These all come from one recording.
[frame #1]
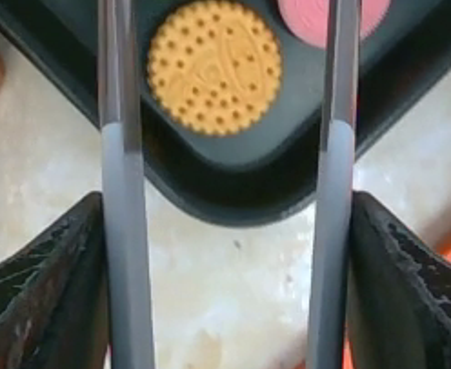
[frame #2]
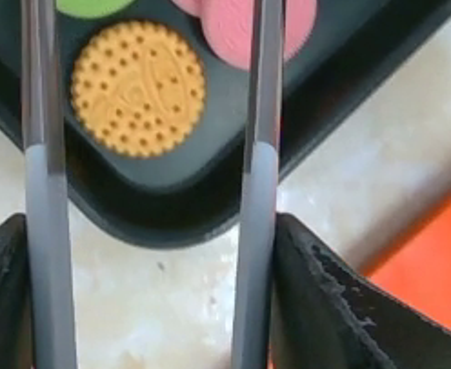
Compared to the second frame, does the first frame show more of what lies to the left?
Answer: yes
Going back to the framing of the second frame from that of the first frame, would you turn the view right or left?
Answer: right
